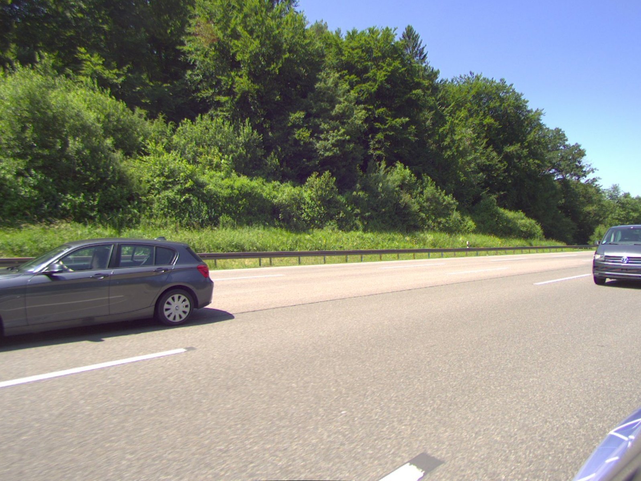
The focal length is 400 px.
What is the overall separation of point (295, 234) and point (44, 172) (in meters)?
15.1

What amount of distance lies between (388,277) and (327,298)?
5533 millimetres

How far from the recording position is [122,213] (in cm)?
2141

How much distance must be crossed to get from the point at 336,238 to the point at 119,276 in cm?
2485

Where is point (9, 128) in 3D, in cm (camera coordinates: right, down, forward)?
(-1505, -522, 1854)

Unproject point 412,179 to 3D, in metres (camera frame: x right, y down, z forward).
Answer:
(9.66, -6.20, 42.39)

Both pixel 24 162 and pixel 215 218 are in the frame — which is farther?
pixel 215 218

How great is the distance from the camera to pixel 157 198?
2320 centimetres

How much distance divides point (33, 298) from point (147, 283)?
151 cm

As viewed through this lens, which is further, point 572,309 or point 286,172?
point 286,172

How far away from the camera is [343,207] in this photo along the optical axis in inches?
1312

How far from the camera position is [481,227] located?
48777 mm

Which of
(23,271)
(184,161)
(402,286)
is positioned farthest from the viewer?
(184,161)

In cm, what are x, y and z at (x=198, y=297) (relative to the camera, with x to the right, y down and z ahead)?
(-210, 94, 676)

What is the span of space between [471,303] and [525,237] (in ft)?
159

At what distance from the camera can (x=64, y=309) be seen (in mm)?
5498

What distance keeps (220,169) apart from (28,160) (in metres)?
12.4

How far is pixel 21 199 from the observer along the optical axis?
18.0 metres

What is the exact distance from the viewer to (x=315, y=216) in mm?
31096

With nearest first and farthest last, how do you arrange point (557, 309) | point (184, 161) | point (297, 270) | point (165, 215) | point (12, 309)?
point (12, 309)
point (557, 309)
point (297, 270)
point (165, 215)
point (184, 161)

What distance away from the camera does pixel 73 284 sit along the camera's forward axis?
5.56 metres

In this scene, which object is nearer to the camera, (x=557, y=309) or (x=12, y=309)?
(x=12, y=309)

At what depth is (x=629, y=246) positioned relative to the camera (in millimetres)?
12816
